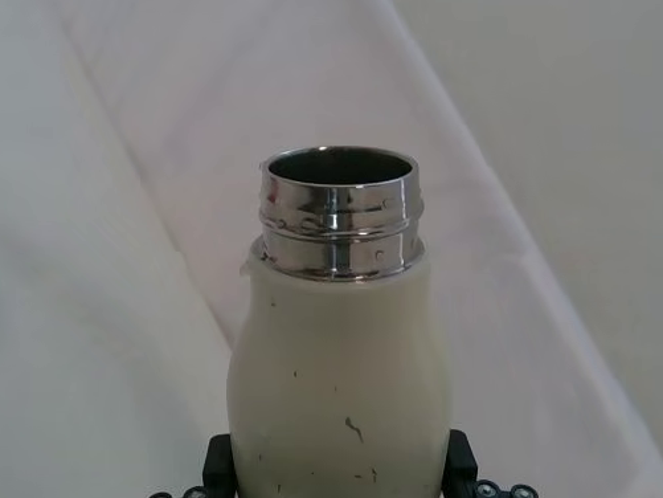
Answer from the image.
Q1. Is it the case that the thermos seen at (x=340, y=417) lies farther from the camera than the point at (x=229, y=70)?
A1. no

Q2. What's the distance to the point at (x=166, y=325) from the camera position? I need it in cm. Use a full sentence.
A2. The distance between the lens and the point at (x=166, y=325) is 43.1 cm.

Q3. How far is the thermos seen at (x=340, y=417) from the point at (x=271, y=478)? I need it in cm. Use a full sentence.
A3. In the real scene, the thermos seen at (x=340, y=417) and the point at (x=271, y=478) are separated by 2.9 cm, point to point.

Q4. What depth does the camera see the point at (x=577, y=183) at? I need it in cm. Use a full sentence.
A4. From the viewpoint of this photo, the point at (x=577, y=183) is 53.3 cm away.

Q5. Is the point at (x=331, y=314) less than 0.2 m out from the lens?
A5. yes

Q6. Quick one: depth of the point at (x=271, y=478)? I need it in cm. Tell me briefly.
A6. The depth of the point at (x=271, y=478) is 13.6 cm.

